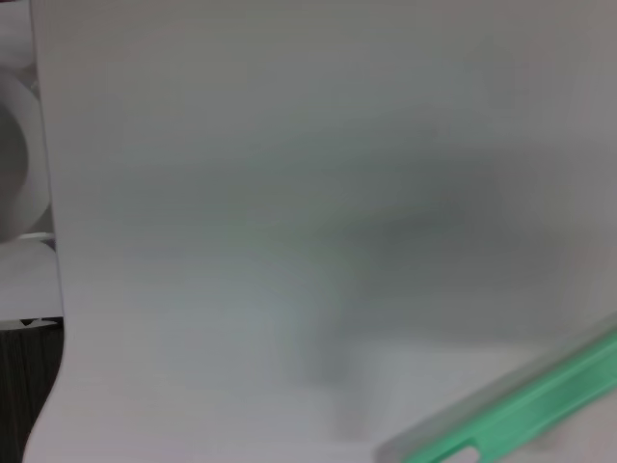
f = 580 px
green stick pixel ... <521, 409>
